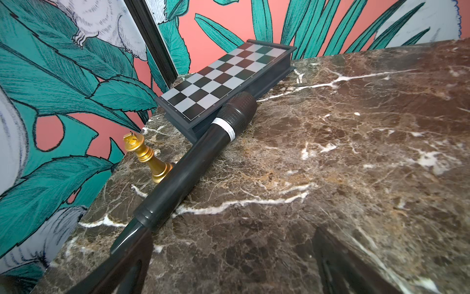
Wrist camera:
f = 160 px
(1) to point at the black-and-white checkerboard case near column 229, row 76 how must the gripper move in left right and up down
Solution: 0.3 centimeters left / 5.4 centimeters up
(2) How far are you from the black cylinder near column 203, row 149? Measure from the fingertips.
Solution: 11.8 centimeters
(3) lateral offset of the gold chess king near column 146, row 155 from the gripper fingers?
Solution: 9.7 centimeters left
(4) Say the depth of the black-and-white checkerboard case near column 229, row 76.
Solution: 29.1 centimeters
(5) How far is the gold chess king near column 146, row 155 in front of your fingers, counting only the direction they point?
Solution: 10.0 centimeters
